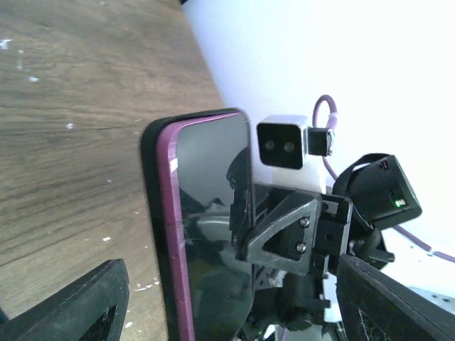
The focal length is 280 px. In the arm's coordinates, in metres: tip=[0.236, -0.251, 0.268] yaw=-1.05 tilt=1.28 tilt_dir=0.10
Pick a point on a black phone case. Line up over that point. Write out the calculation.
Black phone case: pixel (152, 177)
Going straight down, the gripper lands: left of the picture
Error right in the picture ≈ -0.021 m, after correcting for the viewing angle (in raw pixels, the point is right of the landing spot)
Error up in the picture ≈ 0.040 m
Picture right, in the arm's axes = (cos(yaw), sin(yaw)) = (cos(-1.05), sin(-1.05)) = (0.498, -0.867)
Picture up, in the arm's axes = (-sin(yaw), cos(yaw)) = (0.867, 0.498)
Move = error right × picture right + error up × picture up = -0.021 × (0.498, -0.867) + 0.040 × (0.867, 0.498) = (0.024, 0.038) m
Target = tip + move = (0.236, -0.251) + (0.024, 0.038) = (0.260, -0.213) m
Length of the move = √(0.024² + 0.038²) = 0.045 m
Lined up to begin with (within 0.02 m)? 0.045 ≥ 0.02, so no
